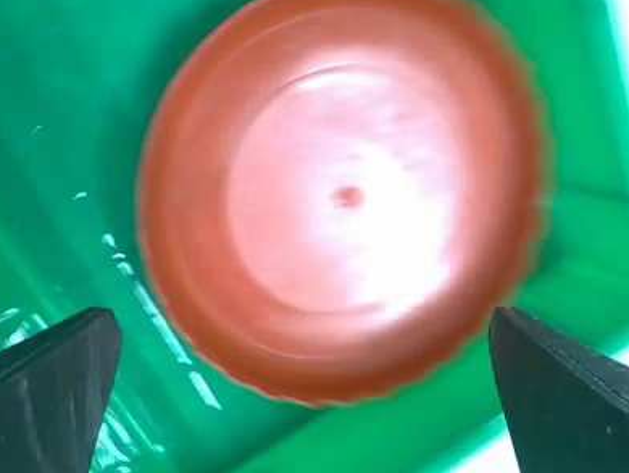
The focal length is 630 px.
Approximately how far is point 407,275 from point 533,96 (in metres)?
0.09

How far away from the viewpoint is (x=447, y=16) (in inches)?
9.92

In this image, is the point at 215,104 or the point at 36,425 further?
the point at 215,104

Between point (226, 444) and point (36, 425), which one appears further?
point (226, 444)

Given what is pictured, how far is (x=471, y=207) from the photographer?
28.1 centimetres

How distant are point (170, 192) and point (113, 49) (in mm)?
55

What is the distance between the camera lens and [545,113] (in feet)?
0.87

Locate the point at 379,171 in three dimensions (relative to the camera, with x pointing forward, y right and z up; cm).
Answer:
(26.8, 2.8, 2.7)

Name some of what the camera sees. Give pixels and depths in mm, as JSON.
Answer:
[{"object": "round reddish-brown plate", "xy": [345, 186], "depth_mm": 265}]

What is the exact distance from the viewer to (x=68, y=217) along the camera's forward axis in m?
0.24

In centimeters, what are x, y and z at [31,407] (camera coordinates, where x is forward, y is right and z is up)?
(10.7, -4.8, -2.9)

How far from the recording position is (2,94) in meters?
0.22

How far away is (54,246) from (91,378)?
12.0 centimetres

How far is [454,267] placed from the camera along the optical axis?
285mm

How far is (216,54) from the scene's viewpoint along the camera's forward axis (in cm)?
23.4

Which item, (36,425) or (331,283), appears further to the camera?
(331,283)

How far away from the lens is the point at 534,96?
26.5 cm

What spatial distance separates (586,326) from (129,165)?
0.684 ft
